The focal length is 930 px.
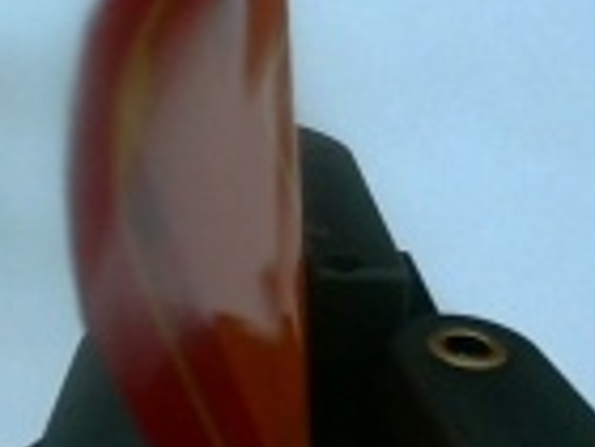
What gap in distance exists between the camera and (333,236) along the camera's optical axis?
8.9cm

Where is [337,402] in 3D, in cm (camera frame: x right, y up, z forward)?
(0.3, -1.5, 8.3)

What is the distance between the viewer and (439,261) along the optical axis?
39.5cm

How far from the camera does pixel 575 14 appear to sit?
529 millimetres

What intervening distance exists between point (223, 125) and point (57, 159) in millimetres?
395

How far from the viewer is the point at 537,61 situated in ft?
1.63

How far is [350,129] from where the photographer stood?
457mm

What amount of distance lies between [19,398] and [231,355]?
30.3cm

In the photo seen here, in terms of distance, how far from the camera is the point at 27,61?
0.50 meters

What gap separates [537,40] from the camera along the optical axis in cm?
51.1

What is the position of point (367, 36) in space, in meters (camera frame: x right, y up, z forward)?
(0.037, 0.103, 0.513)

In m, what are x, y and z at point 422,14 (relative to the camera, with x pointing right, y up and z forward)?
(0.069, 0.118, 0.530)

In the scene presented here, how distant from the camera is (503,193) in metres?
0.42

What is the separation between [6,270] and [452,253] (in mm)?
187

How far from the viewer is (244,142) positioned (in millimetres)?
61

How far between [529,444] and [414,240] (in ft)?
1.11

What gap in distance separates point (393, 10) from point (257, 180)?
488 millimetres
